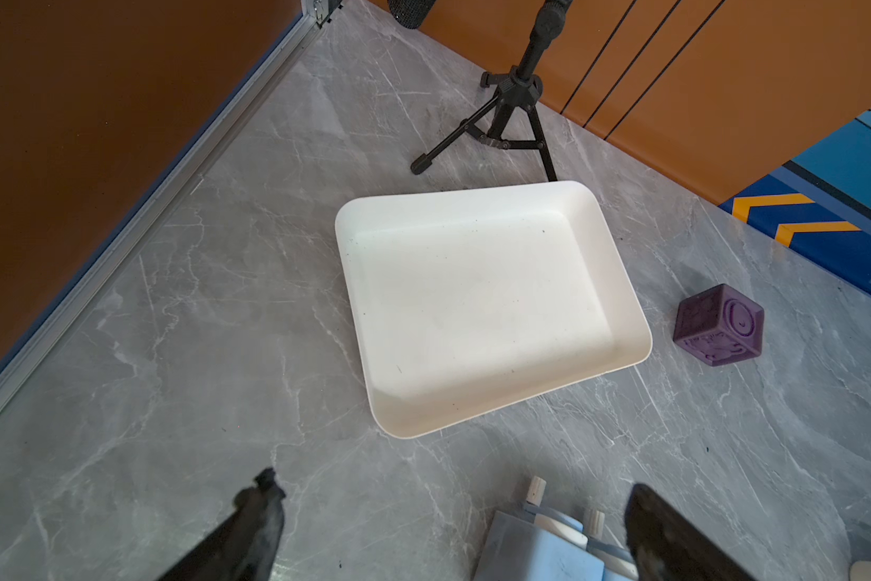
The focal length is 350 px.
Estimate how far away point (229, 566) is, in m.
0.069
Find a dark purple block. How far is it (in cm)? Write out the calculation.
Pixel: (719, 323)
Edge pixels: (716, 366), (721, 283)
Apparent size = sqrt((721 - 716)^2 + (366 - 283)^2) = 83 px
Physical size ≈ 8.8 cm
Distance from the camera = focal length * physical size / apparent size = 350 * 8.8 / 83 = 37.1 cm
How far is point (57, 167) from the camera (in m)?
0.259
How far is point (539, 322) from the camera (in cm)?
35.8
